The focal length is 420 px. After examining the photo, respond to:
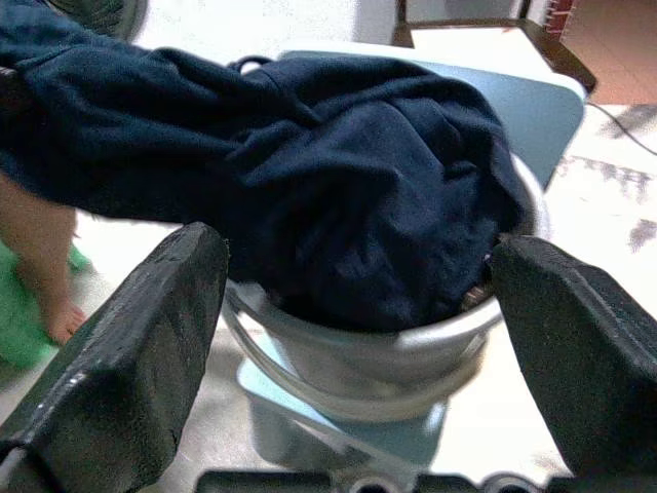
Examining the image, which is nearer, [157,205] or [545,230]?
[157,205]

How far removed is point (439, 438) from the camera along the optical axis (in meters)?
0.564

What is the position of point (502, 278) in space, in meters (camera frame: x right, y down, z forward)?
(0.042, 0.009, 0.099)

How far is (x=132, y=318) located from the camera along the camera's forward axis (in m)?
0.063

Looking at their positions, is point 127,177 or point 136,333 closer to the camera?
point 136,333

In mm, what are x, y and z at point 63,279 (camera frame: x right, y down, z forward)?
(-604, 93, 947)

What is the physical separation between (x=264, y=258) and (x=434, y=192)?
12.4 cm

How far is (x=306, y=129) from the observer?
28.2 cm

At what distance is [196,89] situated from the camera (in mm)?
240

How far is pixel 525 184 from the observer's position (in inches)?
15.72

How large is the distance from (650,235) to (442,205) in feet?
3.728

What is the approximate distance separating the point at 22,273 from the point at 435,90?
947 mm

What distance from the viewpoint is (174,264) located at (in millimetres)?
76

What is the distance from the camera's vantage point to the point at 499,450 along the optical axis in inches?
30.95

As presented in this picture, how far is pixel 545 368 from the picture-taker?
0.081 m

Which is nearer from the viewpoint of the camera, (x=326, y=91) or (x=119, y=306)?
(x=119, y=306)

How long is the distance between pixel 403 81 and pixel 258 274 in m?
0.195
